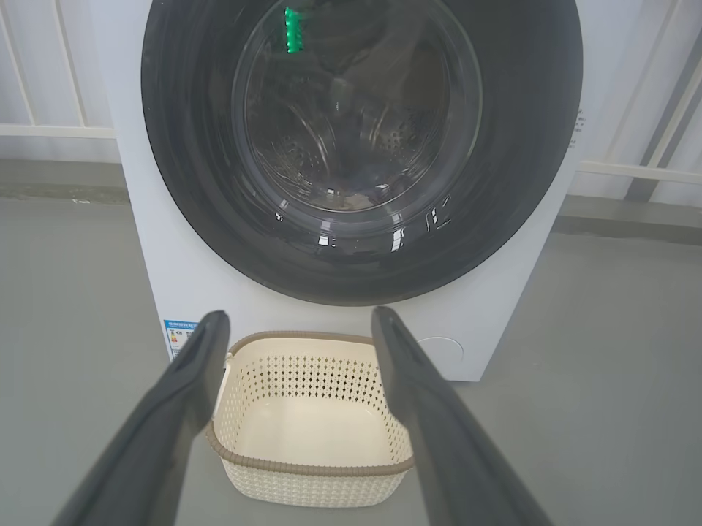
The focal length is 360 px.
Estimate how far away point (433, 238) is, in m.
0.455
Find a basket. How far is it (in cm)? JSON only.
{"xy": [306, 433], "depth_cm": 56.7}
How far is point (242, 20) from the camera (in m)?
0.365
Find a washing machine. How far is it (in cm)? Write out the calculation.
Location: (351, 132)
Opposite edges: (129, 190), (566, 190)
Size in the image = 566 - 129 = 437 px
Real size ~ 56.6 cm
Distance = focal length * real size / size in the image = 360 * 56.6 / 437 = 46.6 cm
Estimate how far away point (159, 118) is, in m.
0.387
